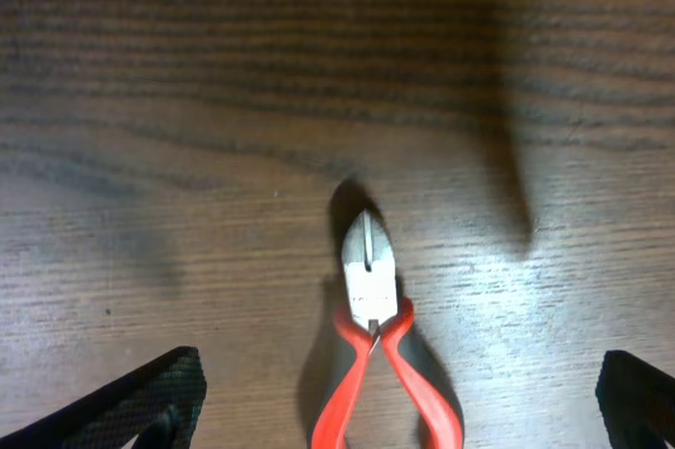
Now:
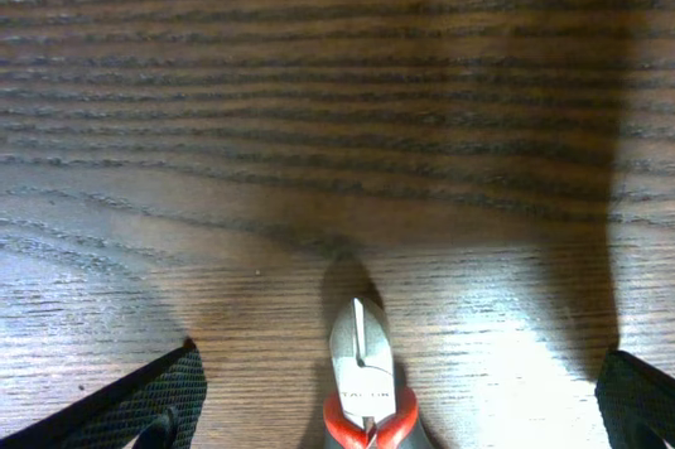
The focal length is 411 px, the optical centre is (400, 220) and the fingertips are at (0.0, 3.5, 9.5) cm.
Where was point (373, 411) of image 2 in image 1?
[377, 313]
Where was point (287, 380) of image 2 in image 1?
[297, 297]
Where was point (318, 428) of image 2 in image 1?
[324, 341]
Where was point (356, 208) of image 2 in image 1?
[364, 134]
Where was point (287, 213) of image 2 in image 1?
[303, 139]
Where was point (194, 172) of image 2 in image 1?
[223, 101]
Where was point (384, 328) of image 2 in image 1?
[388, 237]
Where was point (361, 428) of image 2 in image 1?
[367, 330]
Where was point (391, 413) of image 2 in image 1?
[393, 314]
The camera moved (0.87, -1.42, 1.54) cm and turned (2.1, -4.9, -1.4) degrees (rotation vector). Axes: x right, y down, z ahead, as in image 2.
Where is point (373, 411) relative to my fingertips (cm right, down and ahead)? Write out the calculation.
Match in image 1: (377, 313)
Lens distortion: small
Without the rotation = (377, 313) rotated by (-2.1, 4.9, 1.4) degrees = (410, 329)
Disparity in y = 329 − 411 = -82 px
Pixels from centre = 329 − 220 = 109 px
Depth = (focal length × move down − pixels from centre × move ahead) / disparity = (411 × (-1.42) − 109 × 1.54) / (-82) = (-583.62 − 167.86) / (-82) = -751.48 / (-82) = 9.2 cm
Right of the camera = (x − centre x) × depth / focal length = (373 − 400) × 9.2 / 411 = -0.6 cm
Down from the camera = (y − centre y) × depth / focal length = (411 − 220) × 9.2 / 411 = 4.3 cm
Offset = (right, down, depth) − fingertips = (-0.6, 4.3, 9.2) − (0.0, 3.5, 9.5) = (-0.6, 0.8, -0.3) cm
Would closing now pinch that exact spot? yes
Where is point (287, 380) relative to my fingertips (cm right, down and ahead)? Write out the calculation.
Match in image 1: (297, 297)
Lens distortion: small
Without the rotation = (297, 297) rotated by (-2.1, 4.9, 1.4) degrees = (331, 309)
Disparity in y = 309 − 380 = -71 px
Pixels from centre = 309 − 220 = 89 px
Depth = (focal length × move down − pixels from centre × move ahead) / disparity = (411 × (-1.42) − 89 × 1.54) / (-71) = (-583.62 − 137.06) / (-71) = -720.68 / (-71) = 10.2 cm
Right of the camera = (x − centre x) × depth / focal length = (287 − 400) × 10.2 / 411 = -2.8 cm
Down from the camera = (y − centre y) × depth / focal length = (380 − 220) × 10.2 / 411 = 4.0 cm
Offset = (right, down, depth) − fingertips = (-2.8, 4.0, 10.2) − (0.0, 3.5, 9.5) = (-2.8, 0.5, 0.7) cm
Would closing now pinch that exact spot? maybe
